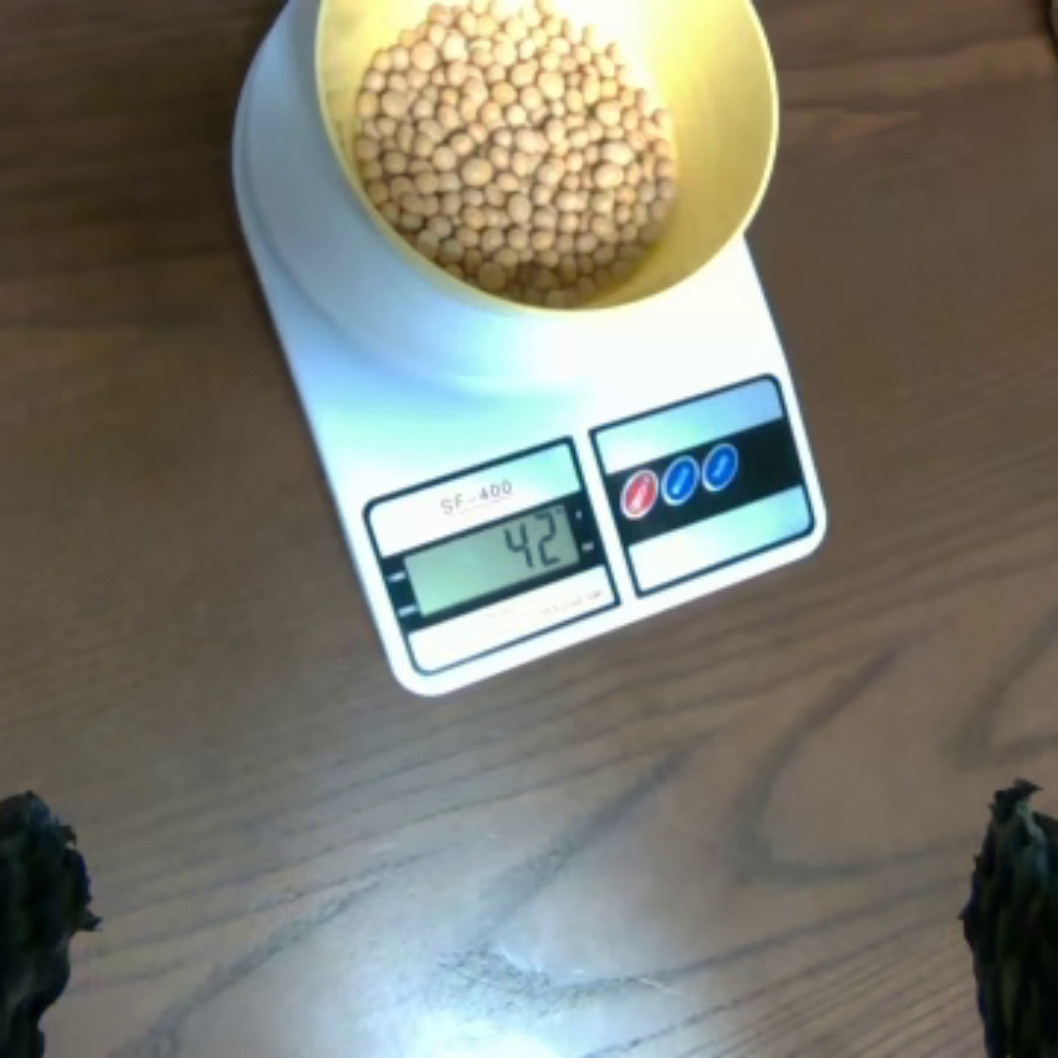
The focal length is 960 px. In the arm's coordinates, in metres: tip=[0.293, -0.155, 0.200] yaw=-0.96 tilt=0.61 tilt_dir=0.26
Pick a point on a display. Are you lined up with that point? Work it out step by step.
Display: at (504, 556)
Where the gripper would land, going straight down: (370, 711)
Gap right in the picture ≈ 0.037 m
Gap up in the picture ≈ 0.047 m
Picture right, in the arm's axes = (cos(yaw), sin(yaw)) = (cos(-0.96), sin(-0.96)) = (0.574, -0.819)
Picture up, in the arm's axes = (-sin(yaw), cos(yaw)) = (0.819, 0.574)
Move = gap right × picture right + gap up × picture up = 0.037 × (0.574, -0.819) + 0.047 × (0.819, 0.574) = (0.060, -0.003) m
Target = tip + move = (0.293, -0.155) + (0.060, -0.003) = (0.353, -0.158) m
Length of the move = √(0.060² + (-0.003)²) = 0.060 m
Lined up (within 0.02 m)? 0.060 ≥ 0.02, so no
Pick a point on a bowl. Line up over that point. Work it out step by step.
Bowl: at (712, 74)
Where the gripper would land, going straight down: (370, 711)
Gap right in the picture ≈ 0.084 m
Gap up in the picture ≈ 0.179 m
Picture right, in the arm's axes = (cos(yaw), sin(yaw)) = (cos(-0.96), sin(-0.96)) = (0.574, -0.819)
Picture up, in the arm's axes = (-sin(yaw), cos(yaw)) = (0.819, 0.574)
Move = gap right × picture right + gap up × picture up = 0.084 × (0.574, -0.819) + 0.179 × (0.819, 0.574) = (0.195, 0.034) m
Target = tip + move = (0.293, -0.155) + (0.195, 0.034) = (0.488, -0.121) m
Length of the move = √(0.195² + 0.034²) = 0.198 m
Lined up before moving (within 0.02 m)? 0.198 ≥ 0.02, so no
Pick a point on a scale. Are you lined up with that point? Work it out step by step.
Scale: at (568, 459)
Where the gripper would land, going straight down: (370, 711)
Gap right in the picture ≈ 0.056 m
Gap up in the picture ≈ 0.078 m
Picture right, in the arm's axes = (cos(yaw), sin(yaw)) = (cos(-0.96), sin(-0.96)) = (0.574, -0.819)
Picture up, in the arm's axes = (-sin(yaw), cos(yaw)) = (0.819, 0.574)
Move = gap right × picture right + gap up × picture up = 0.056 × (0.574, -0.819) + 0.078 × (0.819, 0.574) = (0.096, -0.001) m
Target = tip + move = (0.293, -0.155) + (0.096, -0.001) = (0.389, -0.156) m
Length of the move = √(0.096² + (-0.001)²) = 0.096 m
Lined up (within 0.02 m)? 0.096 ≥ 0.02, so no
